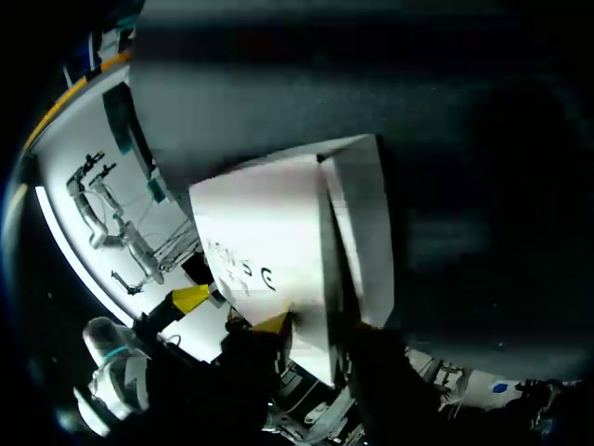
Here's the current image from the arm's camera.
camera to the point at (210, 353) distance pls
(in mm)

2960 millimetres

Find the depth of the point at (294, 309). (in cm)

11.7 centimetres

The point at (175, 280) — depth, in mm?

2605 millimetres

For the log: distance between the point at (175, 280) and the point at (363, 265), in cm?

344.4 centimetres

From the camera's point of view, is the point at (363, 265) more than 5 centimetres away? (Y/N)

Y

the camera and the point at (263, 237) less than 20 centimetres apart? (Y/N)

Y

